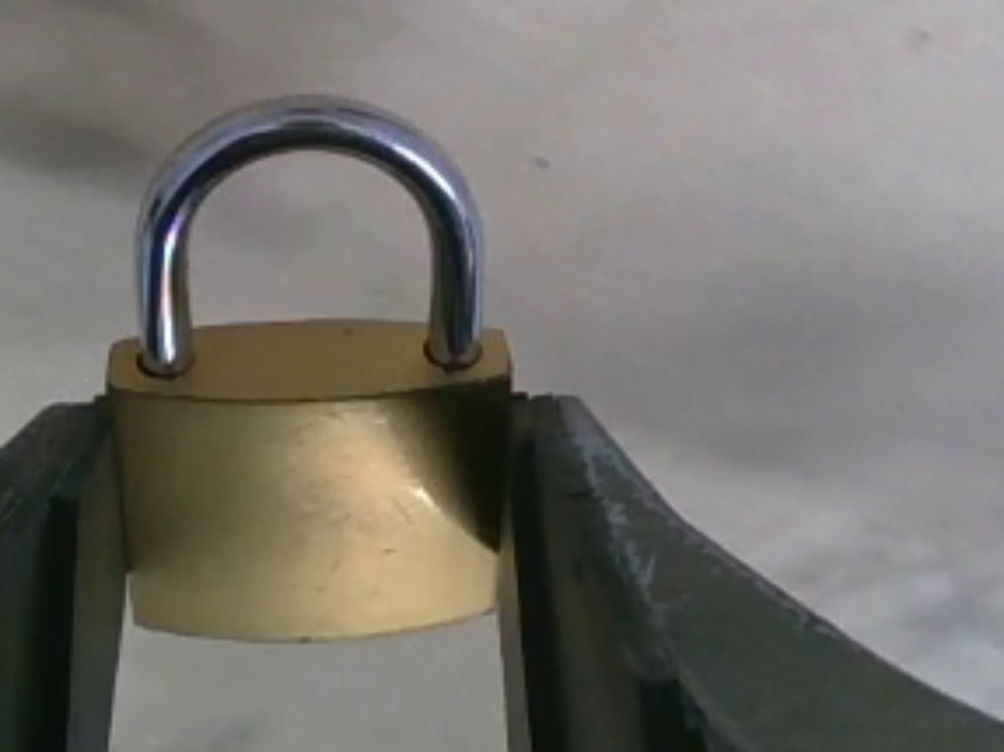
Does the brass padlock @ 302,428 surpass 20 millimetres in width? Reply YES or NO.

YES

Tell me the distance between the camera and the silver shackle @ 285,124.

127 millimetres

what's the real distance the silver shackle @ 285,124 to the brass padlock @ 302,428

29 millimetres

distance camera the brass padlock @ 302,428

137 millimetres

